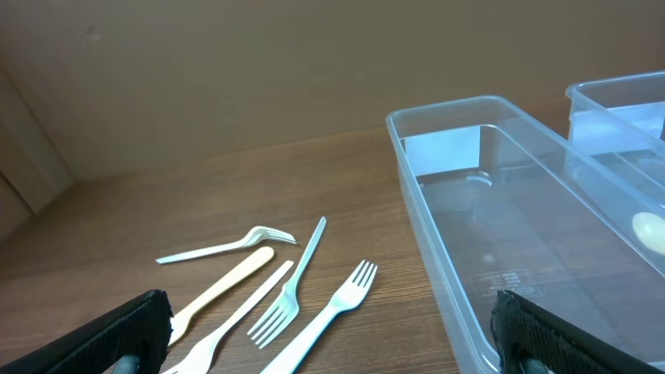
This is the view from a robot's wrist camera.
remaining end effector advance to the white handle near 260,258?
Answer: ~22.4 cm.
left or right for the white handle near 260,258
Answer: Left.
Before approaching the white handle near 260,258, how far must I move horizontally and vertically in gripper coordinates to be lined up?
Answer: 7.9 cm left / 15.7 cm down.
